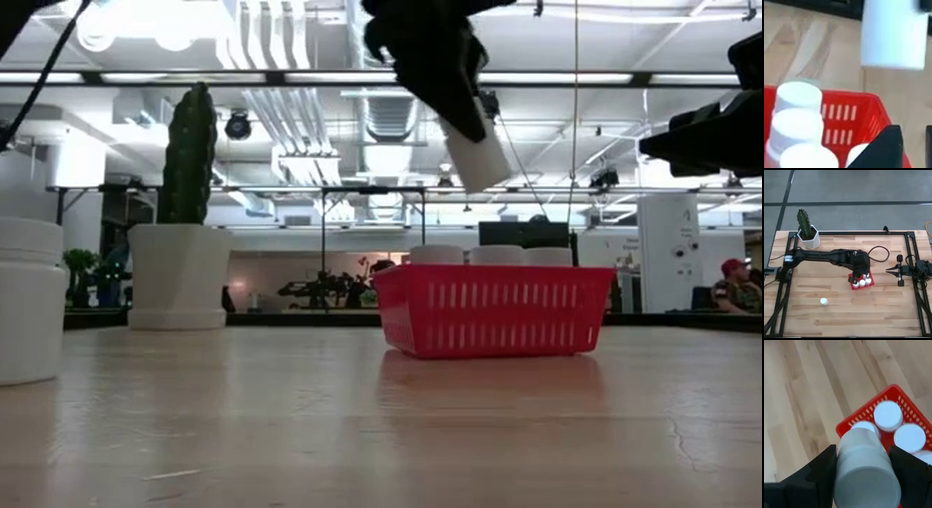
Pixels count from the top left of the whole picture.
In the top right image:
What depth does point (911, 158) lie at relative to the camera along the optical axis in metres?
0.379

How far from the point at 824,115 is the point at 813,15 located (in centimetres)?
40.5

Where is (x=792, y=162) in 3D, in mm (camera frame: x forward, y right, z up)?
(232, -33, -48)

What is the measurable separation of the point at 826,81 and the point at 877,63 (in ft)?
0.917

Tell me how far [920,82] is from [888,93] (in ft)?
0.239

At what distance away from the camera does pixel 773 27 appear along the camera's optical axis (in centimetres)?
63.2

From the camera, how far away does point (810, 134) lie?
0.861 feet

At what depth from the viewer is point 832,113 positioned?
355mm

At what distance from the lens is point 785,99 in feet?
0.972

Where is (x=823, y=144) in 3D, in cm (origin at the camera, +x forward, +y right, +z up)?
(36.6, -2.2, -5.8)

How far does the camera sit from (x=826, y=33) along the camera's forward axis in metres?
0.655

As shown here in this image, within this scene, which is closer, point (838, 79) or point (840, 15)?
point (838, 79)

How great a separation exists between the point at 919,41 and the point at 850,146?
0.178m

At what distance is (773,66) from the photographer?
0.509m

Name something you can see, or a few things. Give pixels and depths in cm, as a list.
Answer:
- bottle (896, 7): 21.0 cm

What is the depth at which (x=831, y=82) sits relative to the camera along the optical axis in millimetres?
498

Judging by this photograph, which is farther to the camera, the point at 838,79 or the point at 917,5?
the point at 838,79
